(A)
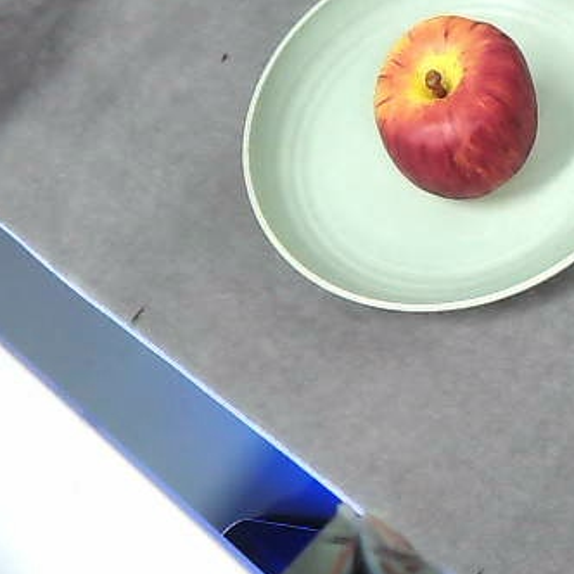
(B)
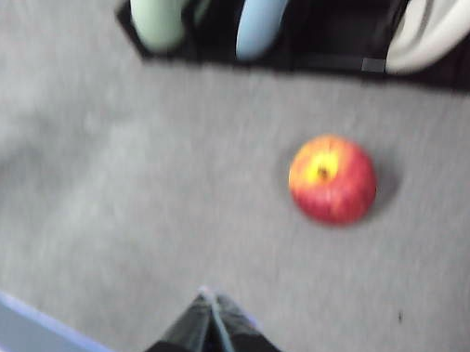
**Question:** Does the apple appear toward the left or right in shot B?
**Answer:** Right.

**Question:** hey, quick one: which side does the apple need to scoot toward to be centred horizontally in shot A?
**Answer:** Left.

